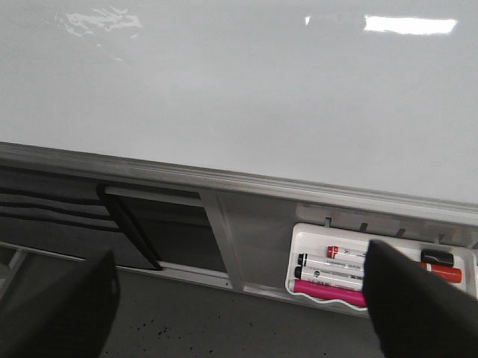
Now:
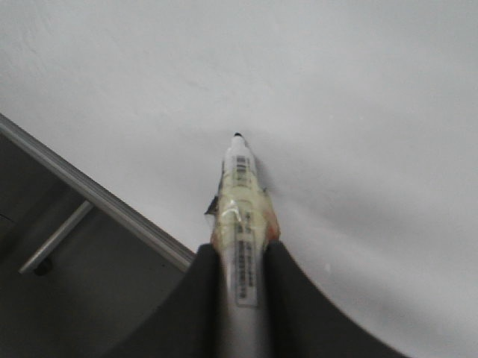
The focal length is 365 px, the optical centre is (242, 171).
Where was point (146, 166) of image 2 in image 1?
[16, 103]
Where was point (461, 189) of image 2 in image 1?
[164, 16]
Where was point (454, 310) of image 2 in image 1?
[196, 87]
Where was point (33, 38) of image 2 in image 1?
out of view
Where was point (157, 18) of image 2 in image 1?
out of view
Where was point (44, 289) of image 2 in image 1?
out of view
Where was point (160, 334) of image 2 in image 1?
on the gripper
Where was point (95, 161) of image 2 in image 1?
out of view
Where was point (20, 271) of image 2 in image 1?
out of view
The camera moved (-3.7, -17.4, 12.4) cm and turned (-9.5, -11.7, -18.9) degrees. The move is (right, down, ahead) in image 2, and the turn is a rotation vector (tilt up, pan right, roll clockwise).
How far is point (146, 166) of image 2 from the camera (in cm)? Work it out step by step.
Match in image 1: (16, 103)
Lens distortion: small
Corrected for the turn = (16, 103) rotated by (9.5, 11.7, 18.9) degrees = (139, -9)
Disparity in y = -9 - 166 = -175 px
Pixels from centre = -9 - 171 = -180 px
Depth = (focal length * move down - pixels from centre * move ahead) / disparity = (365 * (-17.4) - (-180) * 12.4) / (-175) = (-6351 - (-2232)) / (-175) = -4119 / (-175) = 23.5 cm
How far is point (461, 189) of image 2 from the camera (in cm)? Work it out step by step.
Match in image 1: (164, 16)
Lens distortion: small
Corrected for the turn = (164, 16) rotated by (9.5, 11.7, 18.9) degrees = (304, -65)
Disparity in y = -65 - 189 = -254 px
Pixels from centre = -65 - 171 = -236 px
Depth = (focal length * move down - pixels from centre * move ahead) / disparity = (365 * (-17.4) - (-236) * 12.4) / (-254) = (-6351 - (-2926.4)) / (-254) = -3424.6 / (-254) = 13.5 cm
